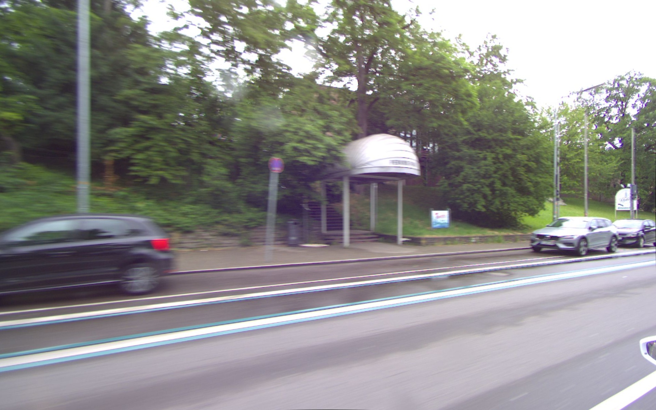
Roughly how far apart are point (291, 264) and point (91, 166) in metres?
10.1

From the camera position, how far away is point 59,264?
569cm

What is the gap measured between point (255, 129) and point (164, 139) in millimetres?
3951

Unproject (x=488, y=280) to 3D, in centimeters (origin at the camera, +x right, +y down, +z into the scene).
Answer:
(361, 160, 768)

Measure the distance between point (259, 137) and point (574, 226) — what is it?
13664 mm

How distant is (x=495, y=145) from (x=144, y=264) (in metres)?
18.3

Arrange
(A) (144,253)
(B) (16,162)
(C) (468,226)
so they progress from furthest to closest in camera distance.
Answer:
1. (C) (468,226)
2. (B) (16,162)
3. (A) (144,253)

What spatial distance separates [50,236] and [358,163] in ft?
31.1

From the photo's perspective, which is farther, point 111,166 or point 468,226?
point 468,226

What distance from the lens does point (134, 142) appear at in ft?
40.8

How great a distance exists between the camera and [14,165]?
11.0 meters

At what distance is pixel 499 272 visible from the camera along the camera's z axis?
341 inches

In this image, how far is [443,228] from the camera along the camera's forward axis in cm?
1672

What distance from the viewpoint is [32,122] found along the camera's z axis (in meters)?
11.8

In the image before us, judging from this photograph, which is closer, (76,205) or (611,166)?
(76,205)

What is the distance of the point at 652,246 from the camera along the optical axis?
51.4 ft

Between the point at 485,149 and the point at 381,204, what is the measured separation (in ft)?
21.9

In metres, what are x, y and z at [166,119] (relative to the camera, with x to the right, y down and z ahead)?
(-5.85, -3.01, 11.98)

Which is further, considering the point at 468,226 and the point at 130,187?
the point at 468,226

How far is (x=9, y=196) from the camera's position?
1059 centimetres

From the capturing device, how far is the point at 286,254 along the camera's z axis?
1116 cm

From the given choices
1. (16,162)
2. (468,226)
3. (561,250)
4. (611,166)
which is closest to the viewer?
(16,162)

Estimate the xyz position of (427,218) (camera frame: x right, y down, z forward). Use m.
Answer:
(5.53, 0.60, 19.12)
